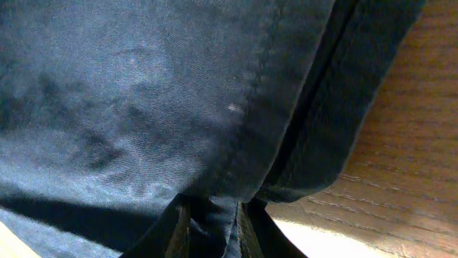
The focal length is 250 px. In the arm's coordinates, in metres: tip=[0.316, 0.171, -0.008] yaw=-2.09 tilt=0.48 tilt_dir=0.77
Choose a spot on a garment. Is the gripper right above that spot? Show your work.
Garment: pixel (151, 122)
Going straight down, the gripper lands at: (213, 210)
Gap right in the image ≈ -0.033 m
Gap up in the image ≈ 0.030 m
Image right, in the arm's axes = (cos(yaw), sin(yaw)) = (cos(-2.09), sin(-2.09)) = (-0.496, -0.868)
Image up, in the arm's axes = (-sin(yaw), cos(yaw)) = (0.868, -0.496)
Move = gap right * image right + gap up * image up = -0.033 * (-0.496, -0.868) + 0.030 * (0.868, -0.496) = (0.042, 0.014) m
Target = tip + move = (0.316, 0.171) + (0.042, 0.014) = (0.358, 0.185) m
Distance to move = sqrt(0.042^2 + 0.014^2) = 0.044 m
Lined up (within 0.02 m)? 0.044 >= 0.02, so no
